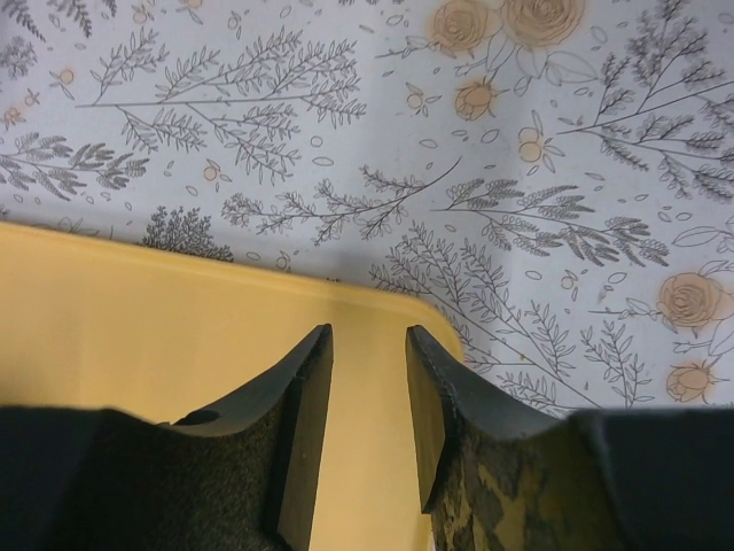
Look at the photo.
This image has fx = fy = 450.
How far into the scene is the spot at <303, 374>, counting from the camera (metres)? 0.099 m
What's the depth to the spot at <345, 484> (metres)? 0.235 m
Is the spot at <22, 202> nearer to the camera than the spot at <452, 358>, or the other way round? the spot at <452, 358>
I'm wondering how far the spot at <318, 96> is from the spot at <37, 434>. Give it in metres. 0.231 m
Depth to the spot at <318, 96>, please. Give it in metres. 0.237 m
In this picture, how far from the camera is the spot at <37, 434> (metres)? 0.033 m
